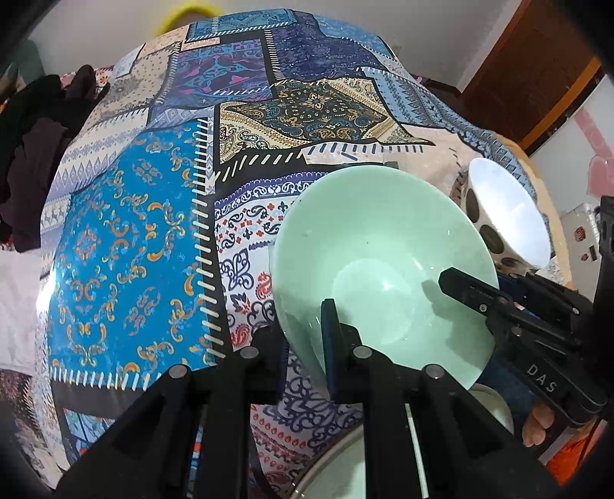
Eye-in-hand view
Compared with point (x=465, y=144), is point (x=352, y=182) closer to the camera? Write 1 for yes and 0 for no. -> 1
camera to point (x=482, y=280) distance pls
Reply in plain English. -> Its depth is about 12.7 cm.
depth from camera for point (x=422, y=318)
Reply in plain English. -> About 14.3 cm from the camera.
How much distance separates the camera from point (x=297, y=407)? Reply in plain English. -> That's 11.7 cm.
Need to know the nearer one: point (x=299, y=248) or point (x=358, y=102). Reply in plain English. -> Point (x=299, y=248), by the look of it.
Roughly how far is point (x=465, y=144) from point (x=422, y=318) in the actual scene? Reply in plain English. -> 26.2 cm or so.
